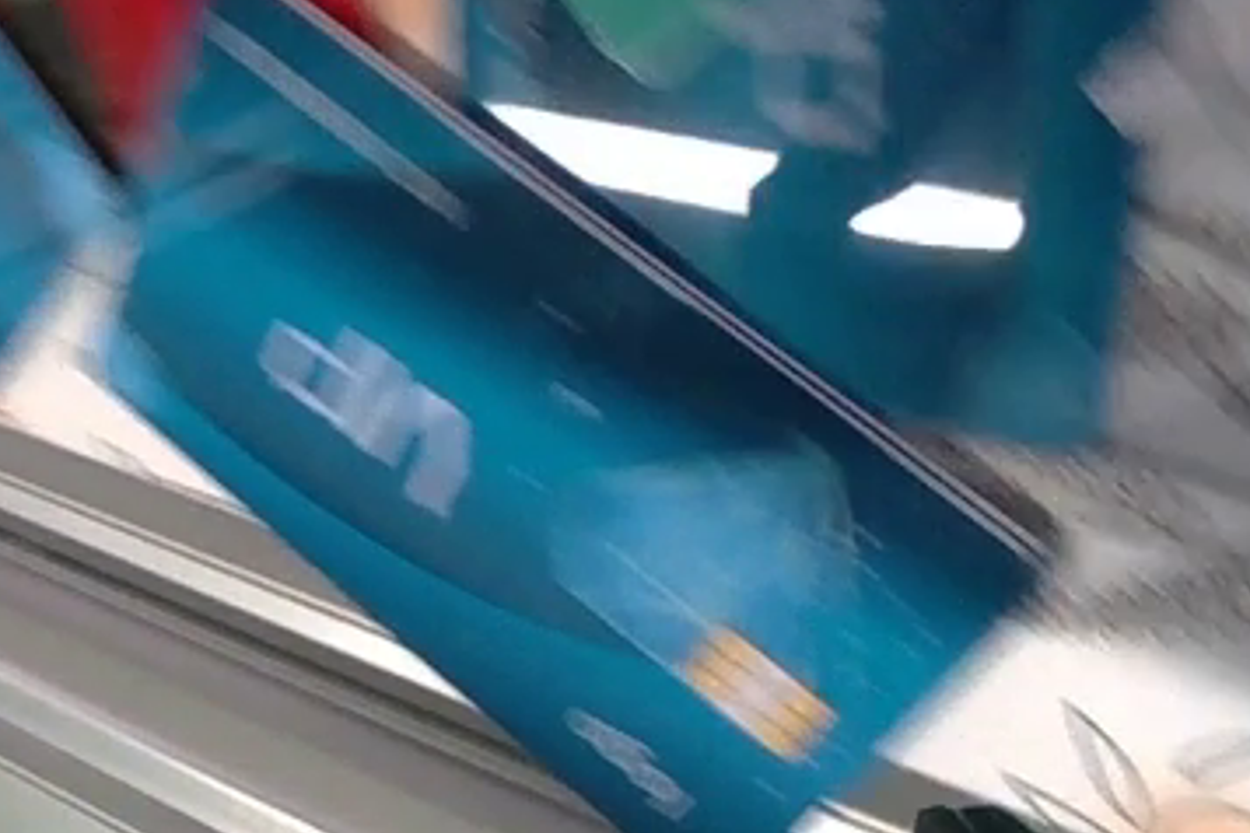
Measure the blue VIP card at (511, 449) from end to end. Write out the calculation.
Real span ≈ 8.6 cm
Endpoints: (144, 185), (894, 724)
Span in the image = √((894 − 144)² + (724 − 185)²) = 924 px
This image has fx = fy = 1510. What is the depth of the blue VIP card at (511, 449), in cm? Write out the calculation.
Distance = focal length × real span / span in the image = 1510 × 8.6 / 924 = 14.1 cm
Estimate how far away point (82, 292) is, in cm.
16.3
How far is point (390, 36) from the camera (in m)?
0.127
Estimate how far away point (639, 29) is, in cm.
11.3
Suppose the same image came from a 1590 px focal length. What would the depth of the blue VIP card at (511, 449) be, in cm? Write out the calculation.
Distance = focal length × real span / span in the image = 1590 × 8.6 / 924 = 14.8 cm
